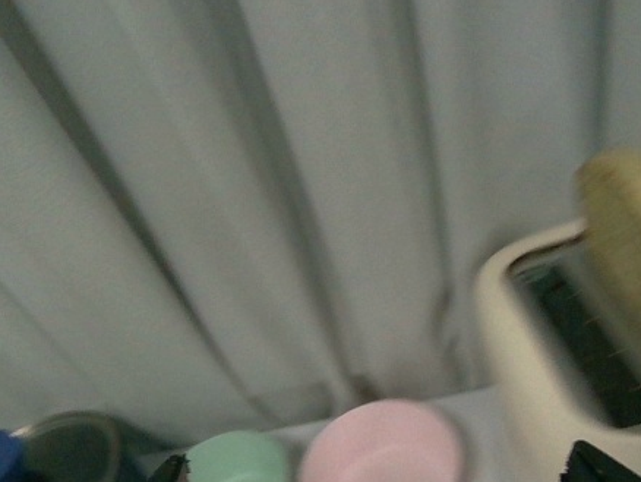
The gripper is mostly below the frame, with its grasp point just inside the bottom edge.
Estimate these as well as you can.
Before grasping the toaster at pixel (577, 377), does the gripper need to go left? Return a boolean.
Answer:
false
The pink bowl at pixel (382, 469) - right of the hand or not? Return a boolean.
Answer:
true
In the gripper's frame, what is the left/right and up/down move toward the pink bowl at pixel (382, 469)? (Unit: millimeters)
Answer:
52 millimeters to the right, 250 millimeters down
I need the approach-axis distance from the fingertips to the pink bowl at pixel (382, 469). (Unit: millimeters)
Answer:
260 millimeters
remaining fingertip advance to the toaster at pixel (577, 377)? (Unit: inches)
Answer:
5.5 inches
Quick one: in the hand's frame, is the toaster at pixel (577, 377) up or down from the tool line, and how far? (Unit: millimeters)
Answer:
79 millimeters down
